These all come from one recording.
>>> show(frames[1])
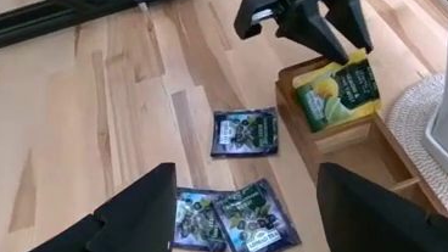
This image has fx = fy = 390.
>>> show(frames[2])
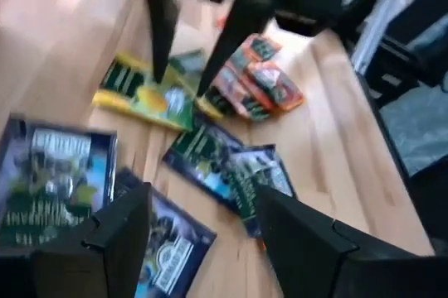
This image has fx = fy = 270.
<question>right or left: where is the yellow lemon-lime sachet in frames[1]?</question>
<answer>right</answer>
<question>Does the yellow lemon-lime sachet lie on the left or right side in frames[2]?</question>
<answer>left</answer>
